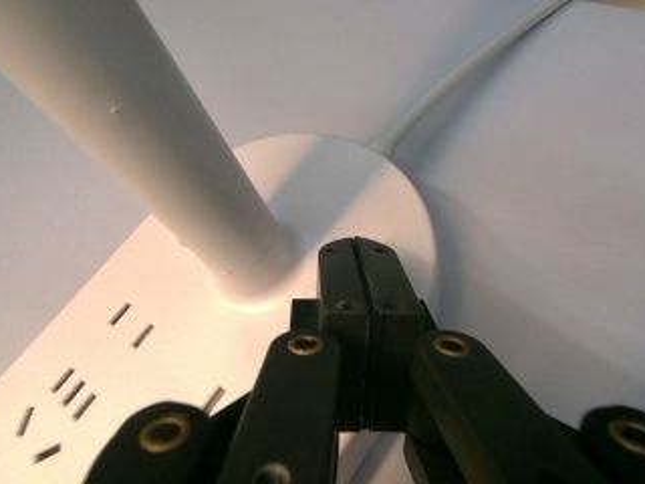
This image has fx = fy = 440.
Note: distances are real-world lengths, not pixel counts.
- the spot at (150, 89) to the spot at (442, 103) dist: 140 millimeters.
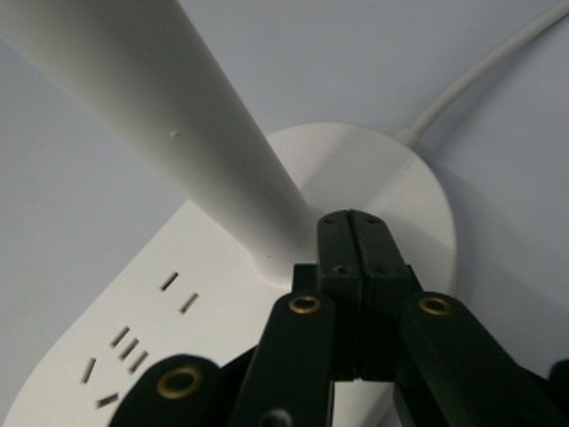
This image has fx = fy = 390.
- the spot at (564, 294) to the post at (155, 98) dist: 132 millimeters.
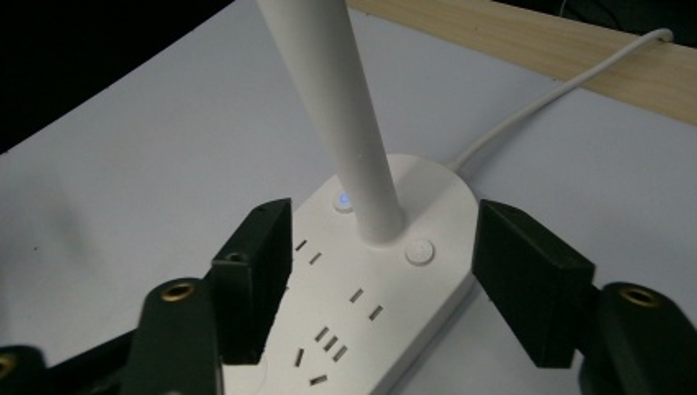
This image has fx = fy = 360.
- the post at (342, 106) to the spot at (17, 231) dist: 369 millimeters.
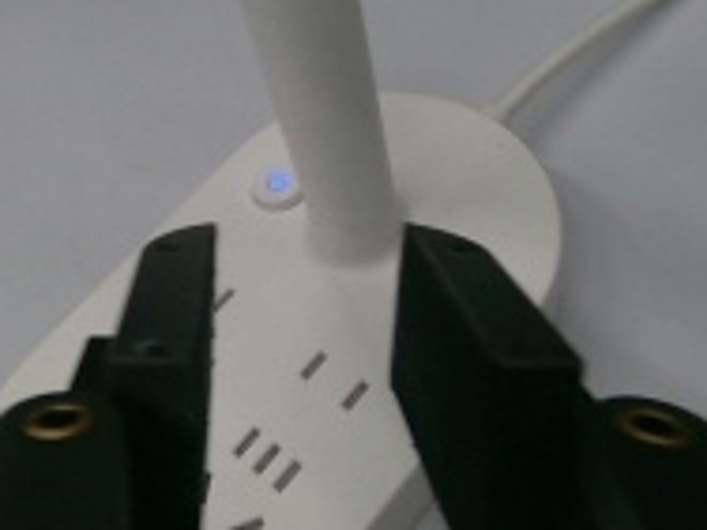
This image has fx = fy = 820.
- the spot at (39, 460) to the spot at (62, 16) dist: 321 millimeters.
